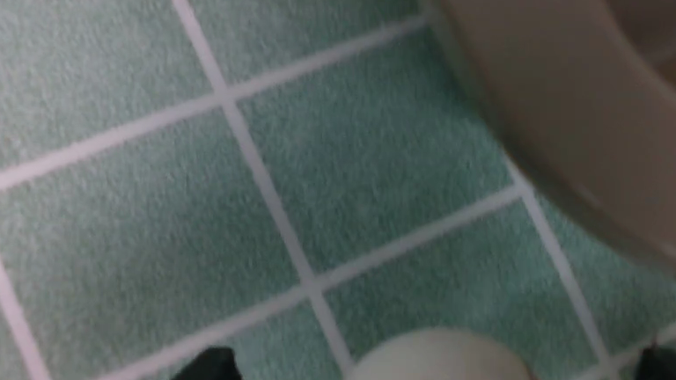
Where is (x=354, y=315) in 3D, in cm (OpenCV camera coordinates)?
(0.3, 2.4, 15.3)

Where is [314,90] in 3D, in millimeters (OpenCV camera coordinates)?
(-5, -20, 160)

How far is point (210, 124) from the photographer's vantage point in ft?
0.514

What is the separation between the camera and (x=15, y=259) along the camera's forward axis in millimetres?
148

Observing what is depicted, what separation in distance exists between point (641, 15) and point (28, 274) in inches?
5.10

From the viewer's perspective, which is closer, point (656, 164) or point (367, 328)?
point (656, 164)

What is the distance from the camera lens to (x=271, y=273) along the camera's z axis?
15.3 cm

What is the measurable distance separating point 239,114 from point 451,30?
0.088 m

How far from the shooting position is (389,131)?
0.161 m

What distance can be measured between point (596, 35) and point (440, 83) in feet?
0.306

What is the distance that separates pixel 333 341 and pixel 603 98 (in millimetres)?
93

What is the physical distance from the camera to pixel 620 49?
7.1cm

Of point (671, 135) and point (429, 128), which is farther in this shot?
point (429, 128)

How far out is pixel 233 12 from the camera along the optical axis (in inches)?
6.34

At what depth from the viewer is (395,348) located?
0.428 feet

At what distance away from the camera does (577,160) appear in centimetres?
7.0

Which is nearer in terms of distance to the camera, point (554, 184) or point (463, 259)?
point (554, 184)

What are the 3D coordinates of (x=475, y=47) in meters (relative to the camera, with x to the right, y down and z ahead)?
(0.013, -0.013, 0.072)

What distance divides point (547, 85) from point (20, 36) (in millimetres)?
116

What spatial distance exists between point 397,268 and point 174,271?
0.138 ft

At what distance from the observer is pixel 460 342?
0.128 metres
